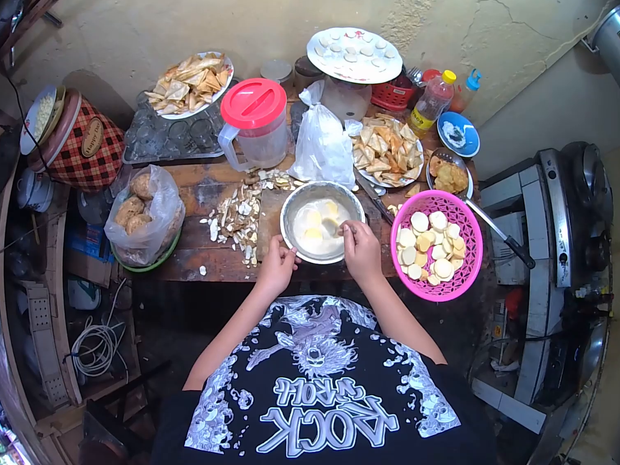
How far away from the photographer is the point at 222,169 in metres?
0.658

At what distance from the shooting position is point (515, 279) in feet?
4.133

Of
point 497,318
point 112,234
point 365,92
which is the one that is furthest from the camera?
point 497,318

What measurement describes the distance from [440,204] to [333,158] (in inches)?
11.95

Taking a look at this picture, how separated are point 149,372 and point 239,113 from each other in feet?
5.066

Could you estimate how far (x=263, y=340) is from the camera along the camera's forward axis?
0.295 m

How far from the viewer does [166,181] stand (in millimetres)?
505

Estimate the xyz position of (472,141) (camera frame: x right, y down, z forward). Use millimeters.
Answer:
(500, -282, 627)

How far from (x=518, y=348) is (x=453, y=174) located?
1.550m

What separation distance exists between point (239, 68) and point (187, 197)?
0.422 metres

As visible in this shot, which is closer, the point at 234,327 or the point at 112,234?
the point at 234,327

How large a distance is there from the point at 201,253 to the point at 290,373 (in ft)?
1.522

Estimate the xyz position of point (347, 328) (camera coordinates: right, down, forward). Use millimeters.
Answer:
(53, 138, 343)

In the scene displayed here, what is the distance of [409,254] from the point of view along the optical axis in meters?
0.593

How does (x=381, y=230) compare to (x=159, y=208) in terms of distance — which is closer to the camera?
(x=159, y=208)

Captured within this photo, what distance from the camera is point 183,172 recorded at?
66.0 centimetres

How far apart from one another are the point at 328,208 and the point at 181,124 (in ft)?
1.503

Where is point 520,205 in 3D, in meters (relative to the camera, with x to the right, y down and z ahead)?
(1.246, -0.161, 1.103)

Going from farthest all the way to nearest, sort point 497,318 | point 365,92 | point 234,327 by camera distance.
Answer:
point 497,318 > point 365,92 > point 234,327

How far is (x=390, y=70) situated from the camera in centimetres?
45.3

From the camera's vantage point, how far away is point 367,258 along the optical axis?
1.441 ft

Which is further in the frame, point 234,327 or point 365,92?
point 365,92

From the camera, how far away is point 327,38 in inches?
18.29
